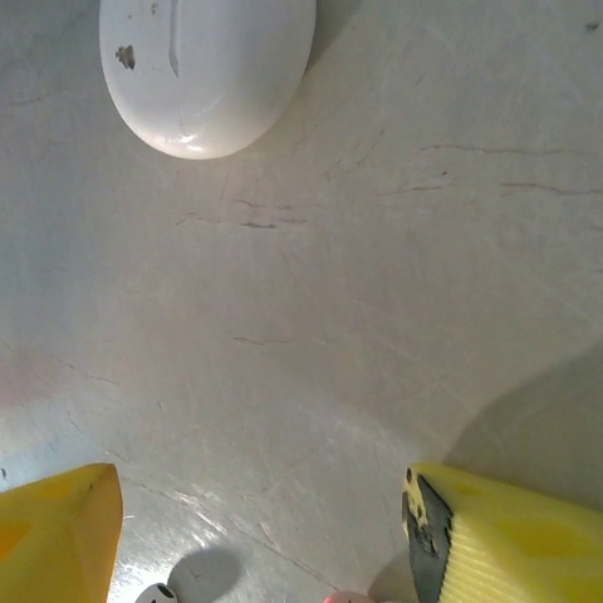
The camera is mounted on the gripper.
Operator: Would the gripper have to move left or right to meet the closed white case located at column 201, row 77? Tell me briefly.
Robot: Left, no doubt.
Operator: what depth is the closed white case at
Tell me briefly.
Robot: Roughly 86 millimetres.
